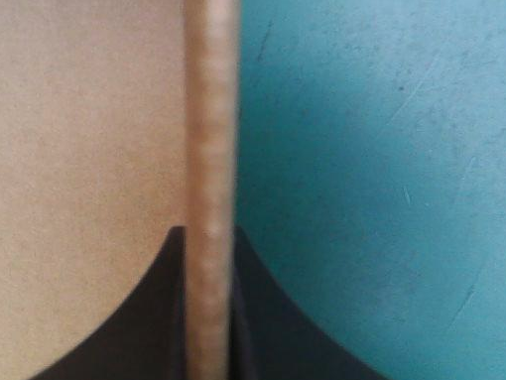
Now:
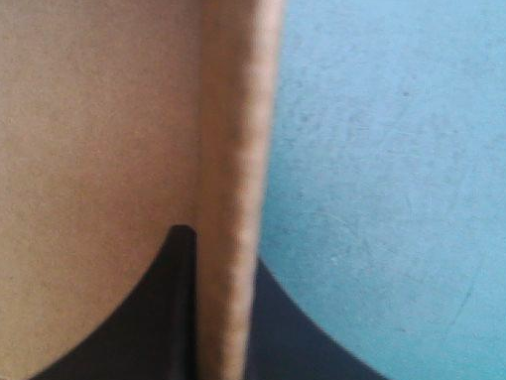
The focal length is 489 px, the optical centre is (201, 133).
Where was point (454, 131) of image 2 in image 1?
[453, 126]
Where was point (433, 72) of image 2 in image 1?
[428, 69]
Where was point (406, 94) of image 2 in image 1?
[401, 92]
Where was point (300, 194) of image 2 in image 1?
[299, 189]
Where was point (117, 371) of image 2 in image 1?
on the gripper
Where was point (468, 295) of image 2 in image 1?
[471, 292]
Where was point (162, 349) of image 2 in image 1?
on the gripper
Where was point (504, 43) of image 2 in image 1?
out of view
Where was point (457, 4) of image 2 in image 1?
out of view
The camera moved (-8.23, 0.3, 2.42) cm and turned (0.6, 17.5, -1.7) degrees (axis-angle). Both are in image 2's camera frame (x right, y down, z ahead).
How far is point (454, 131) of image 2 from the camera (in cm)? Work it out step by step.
In image 1: (453, 126)
Lens distortion: small
With the camera's turn undone = (453, 126) rotated by (-0.6, -17.5, 1.7) degrees = (285, 136)
Parallax in x = 285 - 454 = -169 px
Pixels from centre = 285 - 201 = 84 px
Depth = (focal length * move right - pixels from centre * move ahead) / parallax = (489 * (-8.23) - 84 * 2.42) / (-169) = (-4024.47 - 203.28) / (-169) = -4227.75 / (-169) = 25.0 cm
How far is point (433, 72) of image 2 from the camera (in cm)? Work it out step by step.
In image 1: (428, 69)
Lens distortion: small
With the camera's turn undone = (428, 69) rotated by (-0.6, -17.5, 1.7) degrees = (266, 84)
Parallax in x = 266 - 433 = -167 px
Pixels from centre = 266 - 201 = 65 px
Depth = (focal length * move right - pixels from centre * move ahead) / parallax = (489 * (-8.23) - 65 * 2.42) / (-167) = (-4024.47 - 157.3) / (-167) = -4181.77 / (-167) = 25.0 cm
